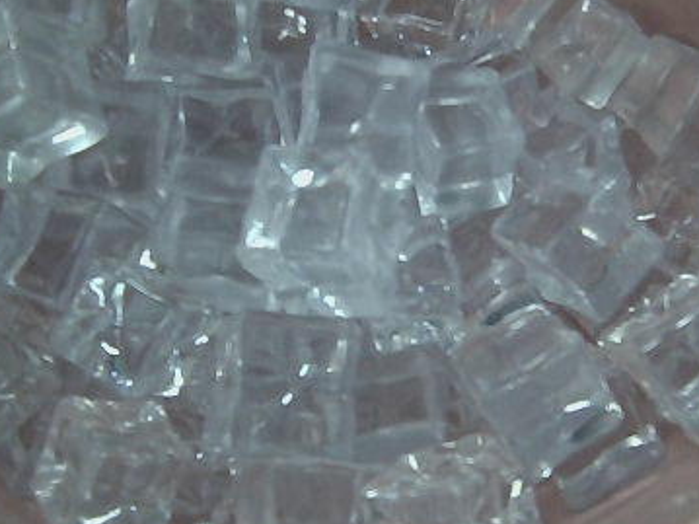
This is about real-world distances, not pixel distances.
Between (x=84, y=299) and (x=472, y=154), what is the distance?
0.080 metres

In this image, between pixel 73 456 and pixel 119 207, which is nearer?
pixel 73 456

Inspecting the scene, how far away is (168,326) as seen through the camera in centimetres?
16.7

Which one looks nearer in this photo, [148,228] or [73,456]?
[73,456]

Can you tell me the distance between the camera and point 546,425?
0.529 ft

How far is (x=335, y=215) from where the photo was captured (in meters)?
0.171

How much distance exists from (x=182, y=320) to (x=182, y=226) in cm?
1.7

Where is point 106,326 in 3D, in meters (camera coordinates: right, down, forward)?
(-0.043, 0.011, 0.165)

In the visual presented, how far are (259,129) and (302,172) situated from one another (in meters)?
0.016

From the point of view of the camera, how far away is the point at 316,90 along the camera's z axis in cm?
17.9

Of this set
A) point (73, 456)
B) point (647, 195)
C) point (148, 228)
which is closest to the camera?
point (73, 456)

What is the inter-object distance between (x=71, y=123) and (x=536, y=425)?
0.331 ft

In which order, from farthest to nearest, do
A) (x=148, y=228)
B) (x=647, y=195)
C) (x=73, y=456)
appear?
(x=647, y=195) → (x=148, y=228) → (x=73, y=456)

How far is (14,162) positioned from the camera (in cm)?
16.9

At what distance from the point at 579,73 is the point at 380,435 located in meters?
0.096

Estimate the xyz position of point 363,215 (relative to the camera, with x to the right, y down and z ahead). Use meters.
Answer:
(0.003, -0.009, 0.173)

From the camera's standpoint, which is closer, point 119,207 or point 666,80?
point 119,207

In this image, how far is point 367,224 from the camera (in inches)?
6.77

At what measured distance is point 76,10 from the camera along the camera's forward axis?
0.591ft

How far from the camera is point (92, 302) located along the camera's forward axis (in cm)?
16.5

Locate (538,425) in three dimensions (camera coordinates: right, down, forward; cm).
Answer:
(3.4, 2.9, 16.1)

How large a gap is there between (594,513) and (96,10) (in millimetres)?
135

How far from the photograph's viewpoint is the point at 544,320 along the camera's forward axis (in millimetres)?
168
